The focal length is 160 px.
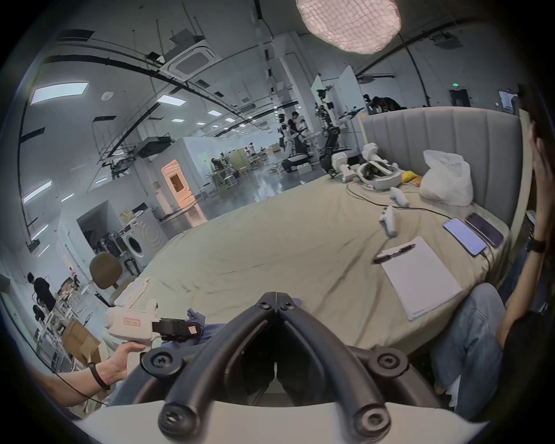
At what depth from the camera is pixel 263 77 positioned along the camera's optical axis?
5.793 metres

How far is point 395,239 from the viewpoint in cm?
44.0

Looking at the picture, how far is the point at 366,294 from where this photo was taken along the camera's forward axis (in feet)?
1.121

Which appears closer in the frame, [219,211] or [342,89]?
[342,89]

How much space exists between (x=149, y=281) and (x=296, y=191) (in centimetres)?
123.4

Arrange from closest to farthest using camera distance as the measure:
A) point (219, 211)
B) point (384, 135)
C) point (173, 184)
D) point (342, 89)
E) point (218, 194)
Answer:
point (384, 135), point (342, 89), point (219, 211), point (218, 194), point (173, 184)

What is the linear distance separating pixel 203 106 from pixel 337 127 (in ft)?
21.951

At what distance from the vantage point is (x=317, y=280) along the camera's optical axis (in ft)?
1.478

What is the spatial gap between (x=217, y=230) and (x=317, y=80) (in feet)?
13.021

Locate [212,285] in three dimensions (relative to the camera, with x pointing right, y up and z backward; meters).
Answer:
(-0.264, -0.254, -0.600)

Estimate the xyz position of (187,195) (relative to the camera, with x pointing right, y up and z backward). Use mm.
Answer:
(-4265, 1279, -6956)

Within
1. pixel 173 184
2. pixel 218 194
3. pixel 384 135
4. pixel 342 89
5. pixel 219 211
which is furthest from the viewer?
pixel 173 184

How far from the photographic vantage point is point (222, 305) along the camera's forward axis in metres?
0.489

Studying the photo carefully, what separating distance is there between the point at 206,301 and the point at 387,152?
49.77 inches

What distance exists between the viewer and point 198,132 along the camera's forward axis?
21.576ft

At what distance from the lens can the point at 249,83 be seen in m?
5.988

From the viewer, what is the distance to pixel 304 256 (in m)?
0.561

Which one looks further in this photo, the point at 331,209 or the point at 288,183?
the point at 288,183

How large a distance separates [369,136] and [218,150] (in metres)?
7.319

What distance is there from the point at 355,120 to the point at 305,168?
1545 mm

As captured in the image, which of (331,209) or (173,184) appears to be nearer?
(331,209)

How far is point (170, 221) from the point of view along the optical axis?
539.1 cm

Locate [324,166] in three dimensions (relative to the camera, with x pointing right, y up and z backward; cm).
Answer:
(81.1, 96.5, -267.0)
